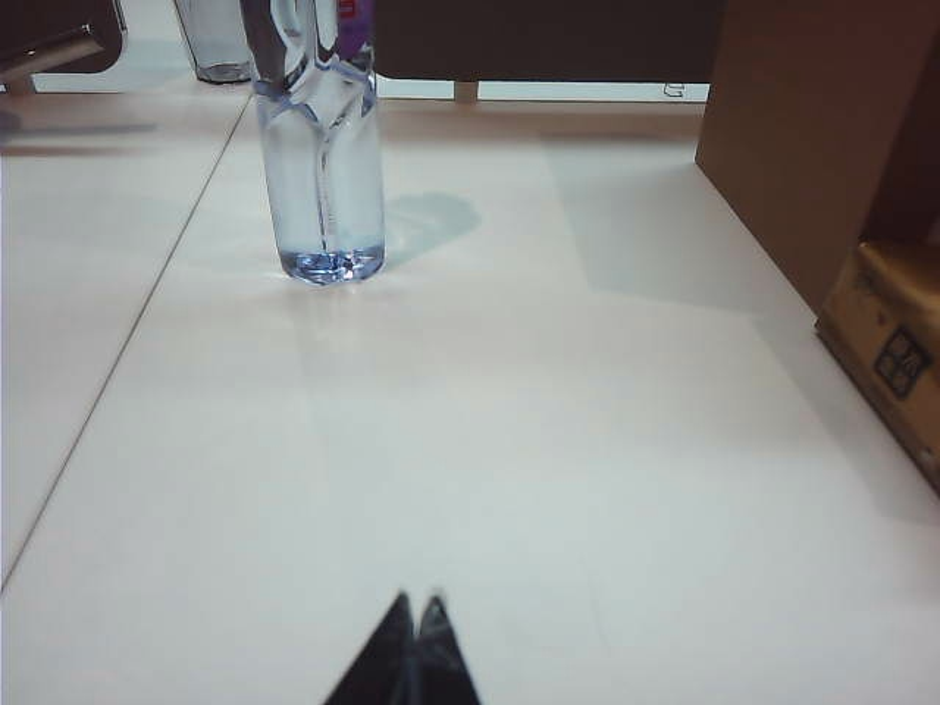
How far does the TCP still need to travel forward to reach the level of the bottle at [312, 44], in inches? 10.8 in
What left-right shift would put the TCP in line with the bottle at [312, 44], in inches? left: 2.8 in
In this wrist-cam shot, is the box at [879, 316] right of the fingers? yep
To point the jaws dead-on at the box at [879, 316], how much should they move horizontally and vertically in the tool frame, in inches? right: 7.6 in; down: 2.2 in
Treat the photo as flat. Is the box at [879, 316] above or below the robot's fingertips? above
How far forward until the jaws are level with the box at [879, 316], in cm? 22.0 cm
